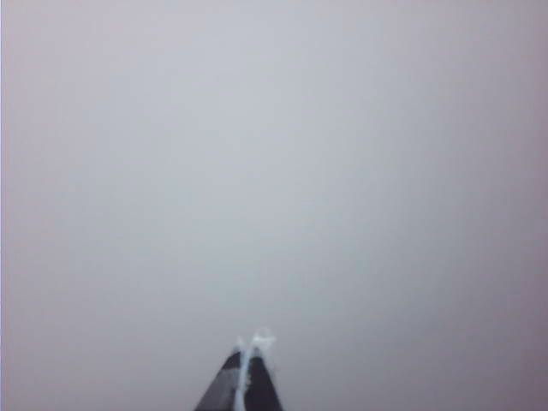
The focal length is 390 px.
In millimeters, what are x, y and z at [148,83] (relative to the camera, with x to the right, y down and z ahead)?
(-211, -195, 633)

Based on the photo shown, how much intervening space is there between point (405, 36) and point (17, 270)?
2.504 ft

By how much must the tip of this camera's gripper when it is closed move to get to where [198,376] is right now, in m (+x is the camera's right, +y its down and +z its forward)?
(-0.139, 0.278, 0.621)

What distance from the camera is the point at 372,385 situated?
73.0 centimetres

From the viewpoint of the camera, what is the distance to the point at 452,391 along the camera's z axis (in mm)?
734

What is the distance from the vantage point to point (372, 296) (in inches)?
27.68

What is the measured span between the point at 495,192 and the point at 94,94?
69.1 cm

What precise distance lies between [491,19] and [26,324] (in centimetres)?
94.0

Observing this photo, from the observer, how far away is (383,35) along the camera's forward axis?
62.5cm

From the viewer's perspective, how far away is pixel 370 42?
0.627m

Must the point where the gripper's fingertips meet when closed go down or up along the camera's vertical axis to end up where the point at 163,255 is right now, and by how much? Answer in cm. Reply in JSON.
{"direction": "down", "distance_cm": 5.3}

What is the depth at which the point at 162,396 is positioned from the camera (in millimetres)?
722

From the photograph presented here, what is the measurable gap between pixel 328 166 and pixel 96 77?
1.327 feet

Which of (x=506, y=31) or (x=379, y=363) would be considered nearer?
(x=506, y=31)

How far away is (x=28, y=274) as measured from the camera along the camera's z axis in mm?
682

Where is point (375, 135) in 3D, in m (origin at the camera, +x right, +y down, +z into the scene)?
(0.162, -0.115, 0.653)

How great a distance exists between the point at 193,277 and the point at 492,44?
63.3cm

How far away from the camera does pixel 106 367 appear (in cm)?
71.2

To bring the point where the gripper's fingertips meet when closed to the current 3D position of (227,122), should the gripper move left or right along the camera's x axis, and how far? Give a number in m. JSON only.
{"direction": "left", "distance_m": 0.077}

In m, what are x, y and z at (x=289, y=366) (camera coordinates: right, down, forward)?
(0.020, 0.299, 0.719)

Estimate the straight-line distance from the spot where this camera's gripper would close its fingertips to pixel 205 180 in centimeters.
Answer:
58.3

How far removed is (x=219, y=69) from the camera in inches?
24.83

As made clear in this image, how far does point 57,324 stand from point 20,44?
0.476 m
